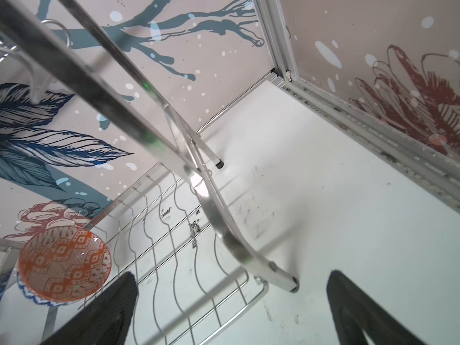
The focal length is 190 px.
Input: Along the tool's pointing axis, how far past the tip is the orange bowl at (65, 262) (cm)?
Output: 15 centimetres
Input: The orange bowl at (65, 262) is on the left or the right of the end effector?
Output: left
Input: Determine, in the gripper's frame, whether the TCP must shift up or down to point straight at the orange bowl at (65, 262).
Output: down
